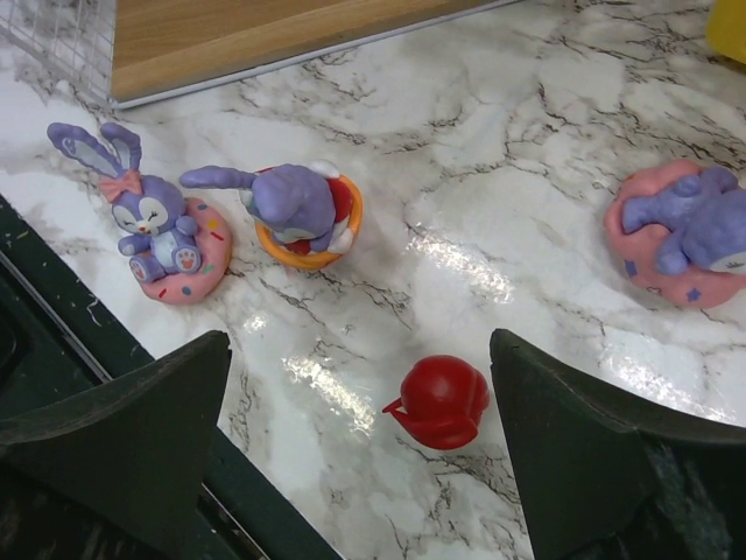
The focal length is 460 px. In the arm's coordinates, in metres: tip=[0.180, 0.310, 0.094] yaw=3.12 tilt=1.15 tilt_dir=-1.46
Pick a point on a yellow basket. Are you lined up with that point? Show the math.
Yellow basket: at (726, 37)
Spot straight below the gripper: (408, 362)
Error right in the picture ~ 0.148 m
Error up in the picture ~ 0.130 m
Picture right, in the arm's axes = (cos(yaw), sin(yaw)) = (cos(3.12), sin(3.12)) = (-1.000, 0.022)
Picture up, in the arm's axes = (-sin(yaw), cos(yaw)) = (-0.022, -1.000)
Move = error right * picture right + error up * picture up = 0.148 * (-1.000, 0.022) + 0.130 * (-0.022, -1.000) = (-0.151, -0.127) m
Goal = tip + move = (0.180, 0.310) + (-0.151, -0.127) = (0.029, 0.183) m
Length of the move = sqrt((-0.151)**2 + (-0.127)**2) = 0.197 m
Lined up (within 0.02 m)? 0.197 >= 0.02, so no
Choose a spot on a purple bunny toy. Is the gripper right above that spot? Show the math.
Purple bunny toy: at (701, 207)
Spot straight below the gripper: (408, 362)
Error right in the picture ~ 0.118 m
Error up in the picture ~ 0.048 m
Picture right, in the arm's axes = (cos(yaw), sin(yaw)) = (cos(3.12), sin(3.12)) = (-1.000, 0.022)
Picture up, in the arm's axes = (-sin(yaw), cos(yaw)) = (-0.022, -1.000)
Move = error right * picture right + error up * picture up = 0.118 * (-1.000, 0.022) + 0.048 * (-0.022, -1.000) = (-0.119, -0.045) m
Goal = tip + move = (0.180, 0.310) + (-0.119, -0.045) = (0.061, 0.265) m
Length of the move = sqrt((-0.119)**2 + (-0.045)**2) = 0.127 m
Lined up (within 0.02 m)? 0.127 >= 0.02, so no
